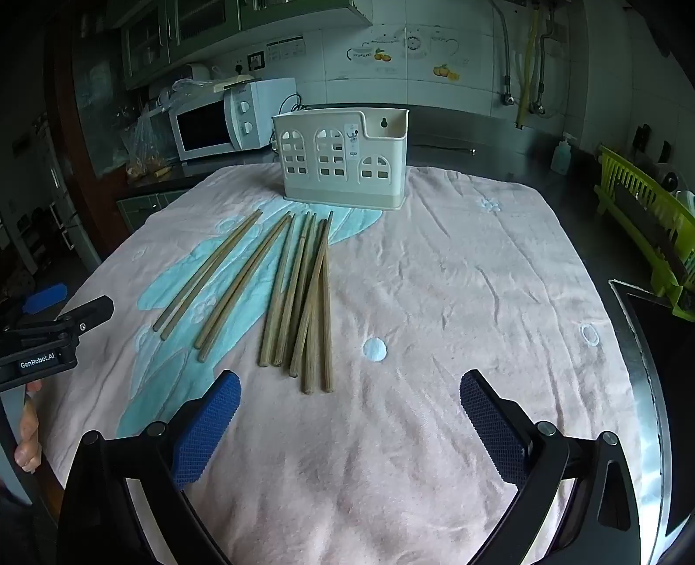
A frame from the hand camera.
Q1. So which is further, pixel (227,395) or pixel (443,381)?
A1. pixel (443,381)

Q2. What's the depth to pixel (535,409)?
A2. about 15 centimeters

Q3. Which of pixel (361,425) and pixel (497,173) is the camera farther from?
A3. pixel (497,173)

